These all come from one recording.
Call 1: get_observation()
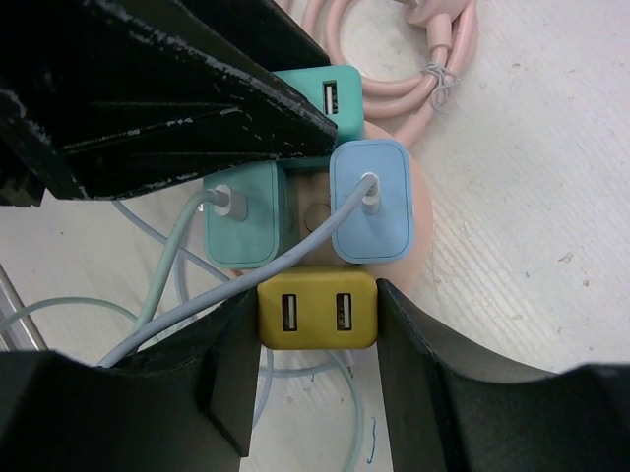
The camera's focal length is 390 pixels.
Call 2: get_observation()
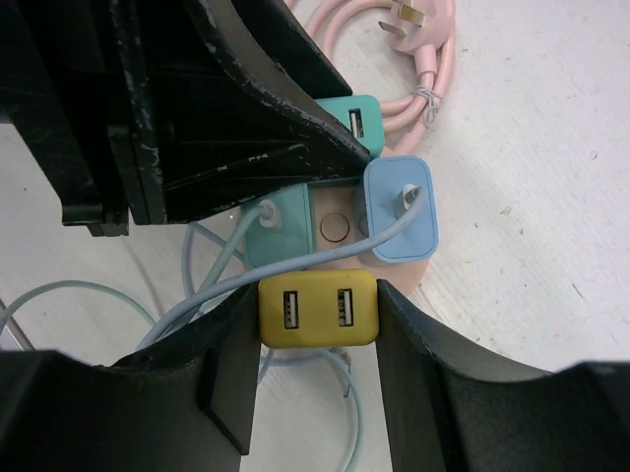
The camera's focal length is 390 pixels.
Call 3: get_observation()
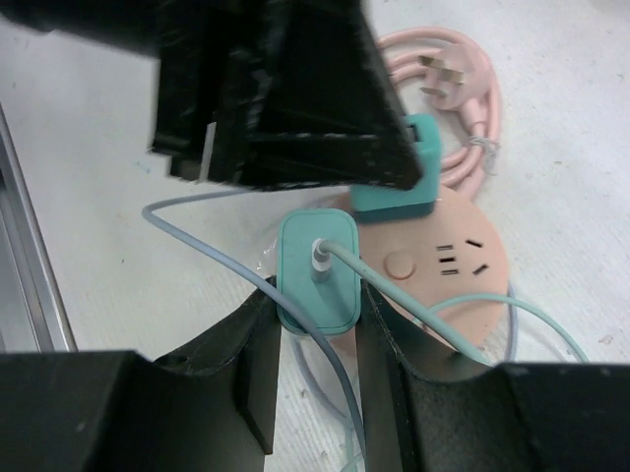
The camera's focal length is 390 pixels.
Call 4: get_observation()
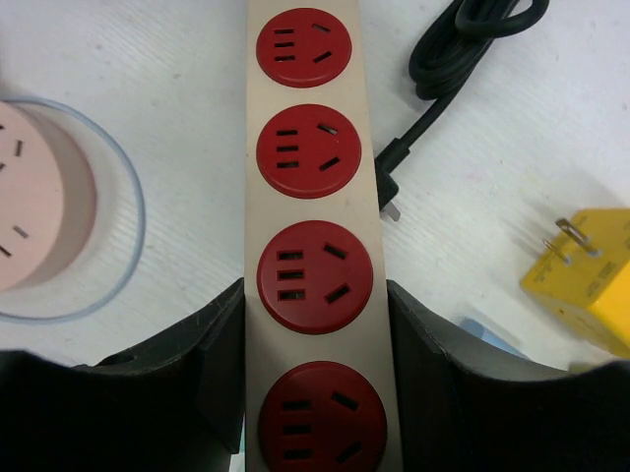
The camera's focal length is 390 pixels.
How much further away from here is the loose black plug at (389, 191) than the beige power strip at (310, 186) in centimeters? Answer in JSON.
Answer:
{"result_cm": 6.2}
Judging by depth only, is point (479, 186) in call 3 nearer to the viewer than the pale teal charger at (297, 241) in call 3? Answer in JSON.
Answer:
{"result": false}
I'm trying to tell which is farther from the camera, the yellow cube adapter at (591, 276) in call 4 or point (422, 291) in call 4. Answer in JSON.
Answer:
{"result": "point (422, 291) in call 4"}
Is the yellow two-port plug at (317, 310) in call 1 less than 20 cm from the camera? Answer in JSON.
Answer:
{"result": true}
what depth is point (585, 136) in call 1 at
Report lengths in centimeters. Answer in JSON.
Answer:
{"result_cm": 19.0}
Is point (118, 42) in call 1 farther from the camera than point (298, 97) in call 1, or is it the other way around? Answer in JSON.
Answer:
{"result": "point (298, 97) in call 1"}
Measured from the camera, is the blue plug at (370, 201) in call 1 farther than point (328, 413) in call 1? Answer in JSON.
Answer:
{"result": false}
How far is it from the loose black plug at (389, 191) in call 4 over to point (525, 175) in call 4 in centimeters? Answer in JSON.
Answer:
{"result_cm": 9.5}
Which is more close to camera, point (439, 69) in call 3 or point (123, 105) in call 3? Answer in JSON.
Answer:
{"result": "point (439, 69) in call 3"}
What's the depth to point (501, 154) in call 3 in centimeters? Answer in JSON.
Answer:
{"result_cm": 23.2}
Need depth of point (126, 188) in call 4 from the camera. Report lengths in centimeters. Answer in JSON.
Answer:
{"result_cm": 21.5}
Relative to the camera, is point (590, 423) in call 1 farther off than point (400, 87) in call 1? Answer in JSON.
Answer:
{"result": false}
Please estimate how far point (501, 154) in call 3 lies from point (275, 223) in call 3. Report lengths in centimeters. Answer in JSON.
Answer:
{"result_cm": 14.3}
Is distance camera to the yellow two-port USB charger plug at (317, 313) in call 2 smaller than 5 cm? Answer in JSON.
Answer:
{"result": false}
